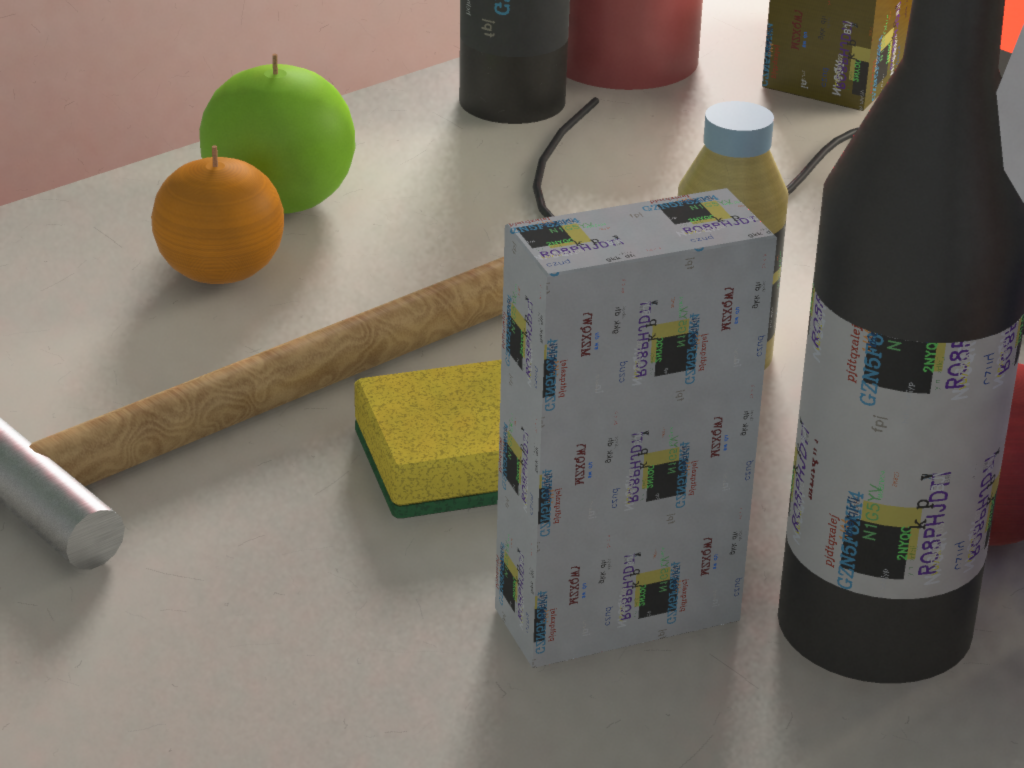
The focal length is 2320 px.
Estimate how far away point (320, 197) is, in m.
1.16
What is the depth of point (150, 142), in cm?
149.7
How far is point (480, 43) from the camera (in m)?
1.26
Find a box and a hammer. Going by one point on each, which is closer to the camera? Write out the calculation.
Box: at (629, 421), depth ~ 83.2 cm
Hammer: at (215, 406), depth ~ 99.2 cm
Compare the depths: 83.2 < 99.2
Closer to the camera: box
